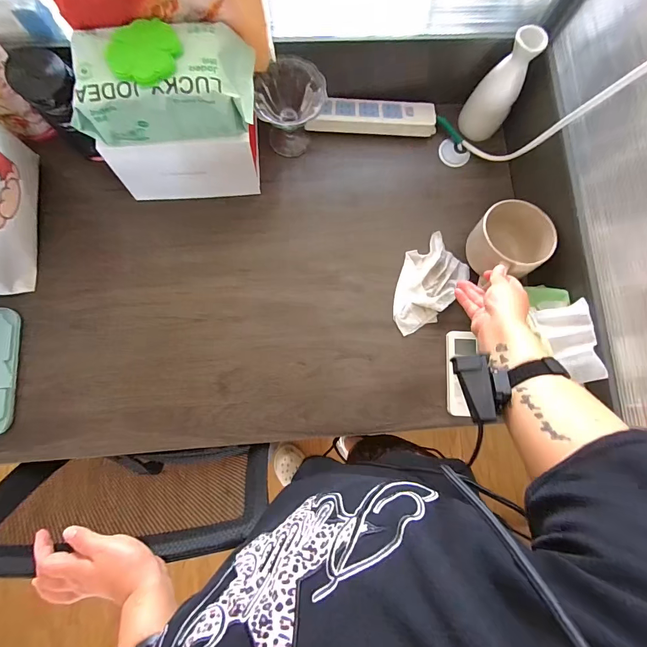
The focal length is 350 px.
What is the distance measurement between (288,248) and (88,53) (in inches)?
13.77

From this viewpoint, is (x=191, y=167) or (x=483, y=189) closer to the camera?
(x=191, y=167)

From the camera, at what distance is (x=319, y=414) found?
1.854 ft

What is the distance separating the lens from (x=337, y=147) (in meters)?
0.64

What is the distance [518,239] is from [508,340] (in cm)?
25.8

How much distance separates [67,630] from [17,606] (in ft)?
0.63

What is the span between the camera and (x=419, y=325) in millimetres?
606

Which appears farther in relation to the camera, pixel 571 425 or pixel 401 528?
pixel 571 425

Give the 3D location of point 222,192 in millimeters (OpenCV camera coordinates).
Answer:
(-172, -223, 599)

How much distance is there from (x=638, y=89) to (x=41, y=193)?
0.92 metres

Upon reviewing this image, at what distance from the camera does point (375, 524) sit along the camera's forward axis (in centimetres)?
22.6

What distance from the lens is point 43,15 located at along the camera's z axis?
48.2cm

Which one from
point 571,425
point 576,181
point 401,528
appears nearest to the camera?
point 401,528

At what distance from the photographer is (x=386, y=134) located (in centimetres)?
64.0

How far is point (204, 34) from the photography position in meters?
0.43

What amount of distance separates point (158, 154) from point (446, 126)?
0.50m

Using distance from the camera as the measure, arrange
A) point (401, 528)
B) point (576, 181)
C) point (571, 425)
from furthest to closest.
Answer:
point (576, 181), point (571, 425), point (401, 528)

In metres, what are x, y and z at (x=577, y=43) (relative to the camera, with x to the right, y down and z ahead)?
(0.361, -0.399, 0.503)

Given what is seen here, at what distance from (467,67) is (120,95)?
0.54 metres

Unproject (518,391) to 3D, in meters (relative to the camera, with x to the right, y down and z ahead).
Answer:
(0.205, 0.072, 0.371)

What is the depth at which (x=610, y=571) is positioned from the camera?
168 mm

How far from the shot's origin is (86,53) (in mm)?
417
